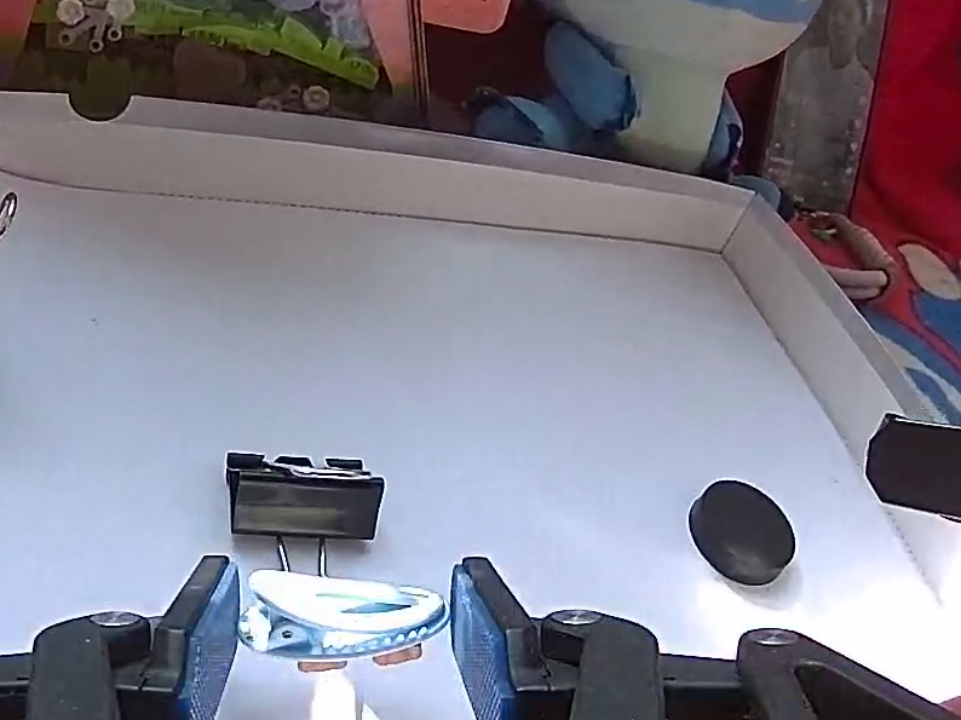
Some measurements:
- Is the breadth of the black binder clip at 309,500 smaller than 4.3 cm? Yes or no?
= yes
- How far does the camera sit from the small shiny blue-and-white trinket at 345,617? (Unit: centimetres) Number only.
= 14.7
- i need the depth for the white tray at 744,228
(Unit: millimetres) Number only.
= 350
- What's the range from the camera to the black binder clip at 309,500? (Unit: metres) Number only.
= 0.198
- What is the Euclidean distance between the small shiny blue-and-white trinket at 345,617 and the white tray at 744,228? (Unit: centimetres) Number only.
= 27.9
